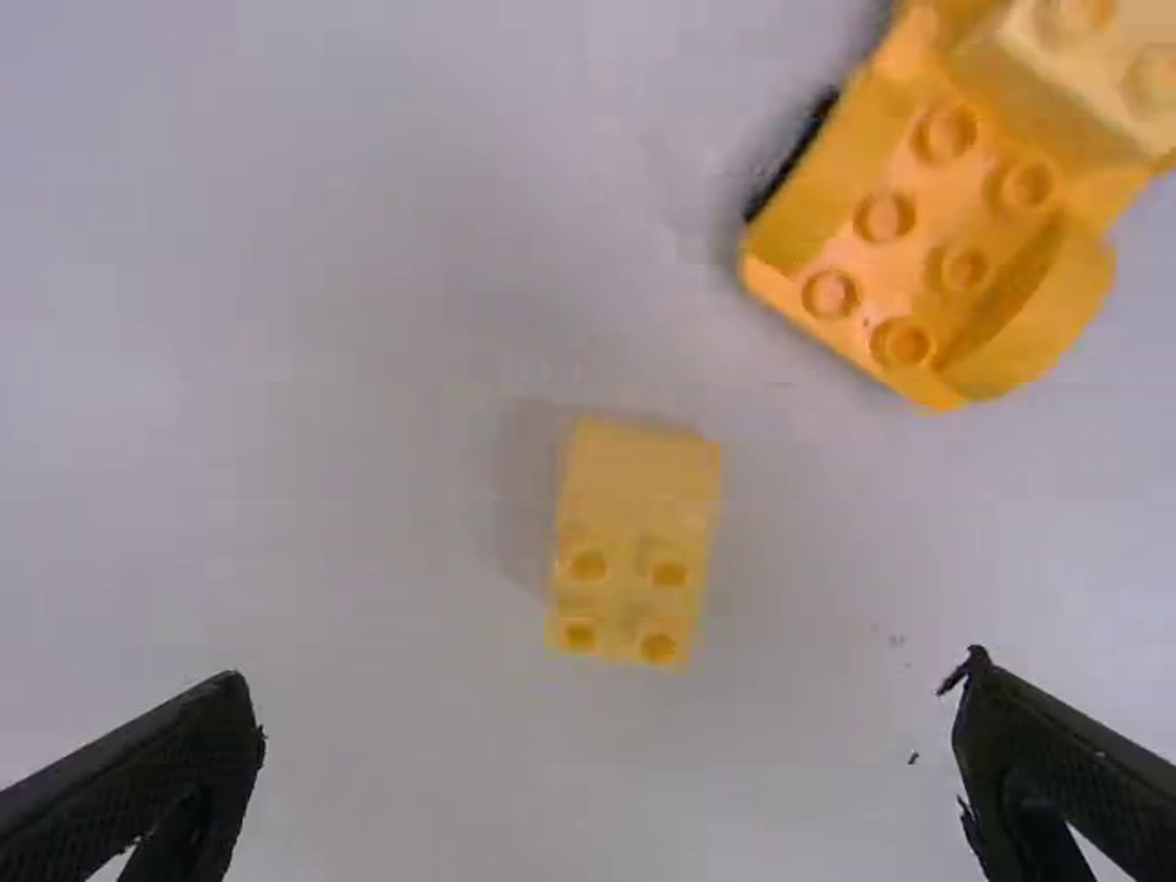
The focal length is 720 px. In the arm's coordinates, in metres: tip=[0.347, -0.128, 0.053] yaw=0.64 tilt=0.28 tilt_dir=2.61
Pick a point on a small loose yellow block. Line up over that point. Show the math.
Small loose yellow block: at (634, 541)
Where the gripper would land: (637, 557)
Offset right in the picture: about -0.001 m
Offset up in the picture: about 0.004 m
Picture right, in the arm's axes = (cos(yaw), sin(yaw)) = (cos(0.64), sin(0.64)) = (0.802, 0.597)
Picture up, in the arm's axes = (-sin(yaw), cos(yaw)) = (-0.597, 0.802)
Move = offset right * picture right + offset up * picture up = -0.001 * (0.802, 0.597) + 0.004 * (-0.597, 0.802) = (-0.003, 0.003) m
Target = tip + move = (0.347, -0.128) + (-0.003, 0.003) = (0.344, -0.125) m
Length of the move = sqrt((-0.003)^2 + 0.003^2) = 0.004 m
Lined up before moving (within 0.02 m)? 0.004 < 0.02, so yes
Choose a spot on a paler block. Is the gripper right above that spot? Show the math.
Paler block: at (1085, 63)
Where the gripper would land: (637, 557)
Offset right in the picture: about 0.071 m
Offset up in the picture: about 0.088 m
Picture right, in the arm's axes = (cos(yaw), sin(yaw)) = (cos(0.64), sin(0.64)) = (0.802, 0.597)
Picture up, in the arm's axes = (-sin(yaw), cos(yaw)) = (-0.597, 0.802)
Move = offset right * picture right + offset up * picture up = 0.071 * (0.802, 0.597) + 0.088 * (-0.597, 0.802) = (0.004, 0.113) m
Target = tip + move = (0.347, -0.128) + (0.004, 0.113) = (0.351, -0.015) m
Length of the move = sqrt(0.004^2 + 0.113^2) = 0.113 m
Lined up (within 0.02 m)? 0.113 >= 0.02, so no
